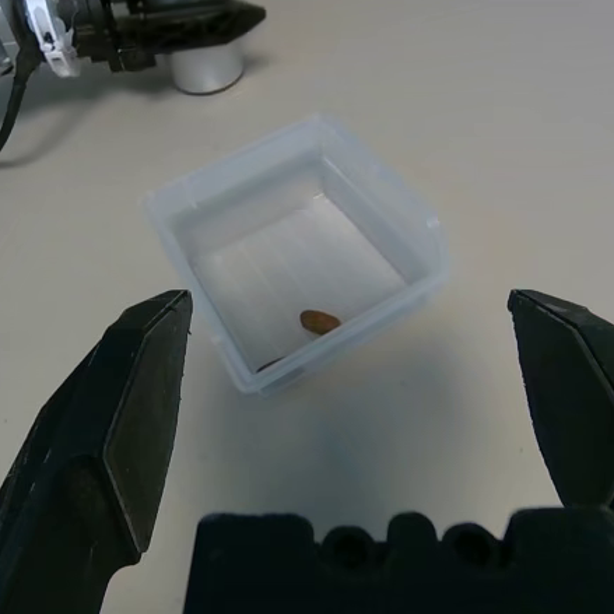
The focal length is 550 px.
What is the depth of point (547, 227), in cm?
27.4
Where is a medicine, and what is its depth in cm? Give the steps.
Location: (318, 320)
Edge pixels: (300, 317), (334, 329)
Size in pixels = sqrt((334 - 300)^2 + (329 - 317)^2) = 36 px
True size: about 1.7 cm
Distance from the camera = focal length * true size / size in pixels = 550 * 1.7 / 36 = 26.0 cm
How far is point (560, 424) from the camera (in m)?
0.100
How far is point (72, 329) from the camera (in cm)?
26.9
